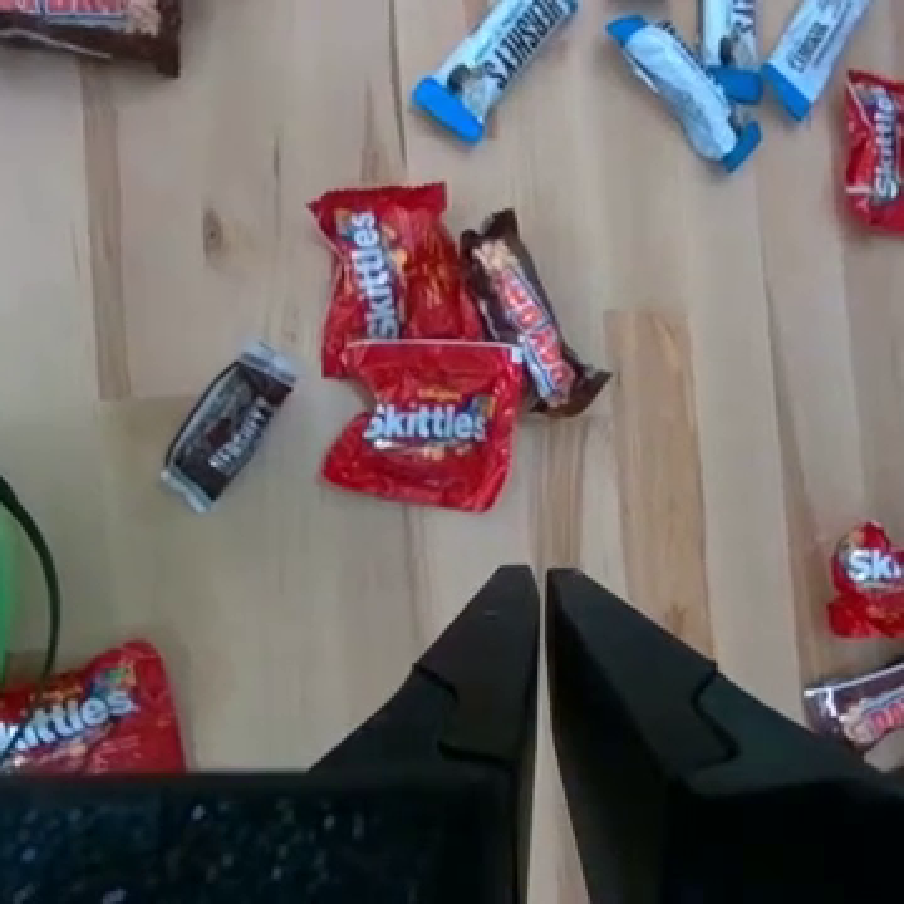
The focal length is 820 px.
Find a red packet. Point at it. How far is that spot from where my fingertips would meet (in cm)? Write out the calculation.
Where the fingertips would meet: at (544, 602), depth ≈ 11.0 cm
Red packet: at (900, 187), depth ≈ 40.6 cm
Forward = object depth - fingertip depth = 40.6 - 11.0 = 29.6 cm
Right of the fingertips ≈ 20.7 cm
Down from the fingertips ≈ -15.6 cm
Straight-line distance = sqrt(forward^2 + right^2 + down^2) = sqrt(29.6^2 + 20.7^2 + (-15.6)^2) = 39.3 cm
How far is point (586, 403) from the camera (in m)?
0.354
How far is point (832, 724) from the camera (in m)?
0.385
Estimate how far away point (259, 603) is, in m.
0.334
